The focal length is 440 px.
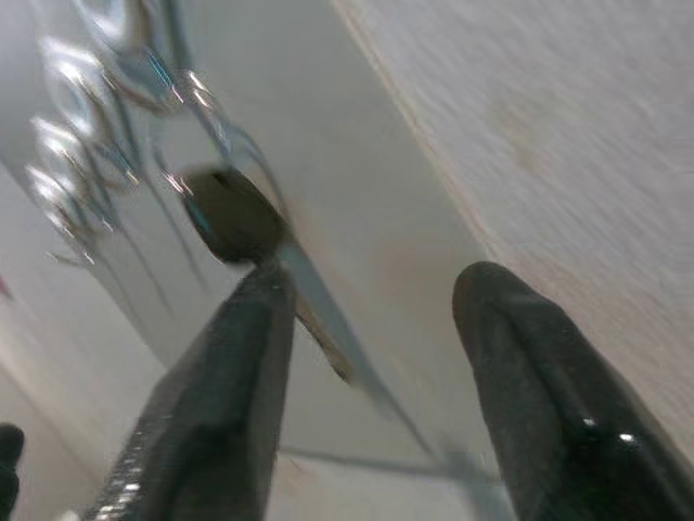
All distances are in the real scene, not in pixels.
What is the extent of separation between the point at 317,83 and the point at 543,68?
0.054 meters

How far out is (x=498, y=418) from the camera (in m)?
0.083

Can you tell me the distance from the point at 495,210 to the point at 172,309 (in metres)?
0.215

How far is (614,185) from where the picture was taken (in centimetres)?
8.3

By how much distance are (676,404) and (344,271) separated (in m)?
0.091

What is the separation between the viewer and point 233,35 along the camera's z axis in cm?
11.9

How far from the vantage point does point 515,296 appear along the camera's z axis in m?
0.087

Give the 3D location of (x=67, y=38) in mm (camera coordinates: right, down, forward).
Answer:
(-107, -85, 171)

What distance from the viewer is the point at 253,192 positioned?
0.150 m

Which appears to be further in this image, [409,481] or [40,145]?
[40,145]

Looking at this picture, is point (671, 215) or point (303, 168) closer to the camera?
point (671, 215)

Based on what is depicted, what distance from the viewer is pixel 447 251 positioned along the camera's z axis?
0.114m

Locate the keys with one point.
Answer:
(233, 217)

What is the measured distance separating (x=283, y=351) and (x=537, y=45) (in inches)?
2.88

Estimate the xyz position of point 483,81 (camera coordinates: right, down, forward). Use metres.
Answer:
(0.029, -0.036, 0.089)

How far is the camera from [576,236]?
0.092 meters

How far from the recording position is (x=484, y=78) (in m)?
0.088

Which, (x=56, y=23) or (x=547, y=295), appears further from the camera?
(x=56, y=23)
